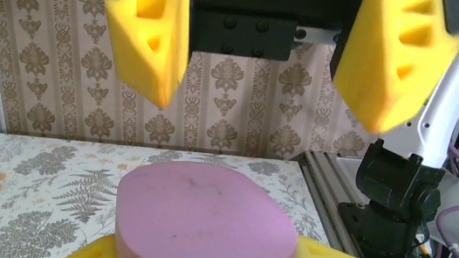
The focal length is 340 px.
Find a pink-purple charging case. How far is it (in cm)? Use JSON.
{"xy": [206, 244], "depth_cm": 6.6}
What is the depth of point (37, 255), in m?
0.421
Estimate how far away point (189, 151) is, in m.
0.720
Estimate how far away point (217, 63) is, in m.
0.706
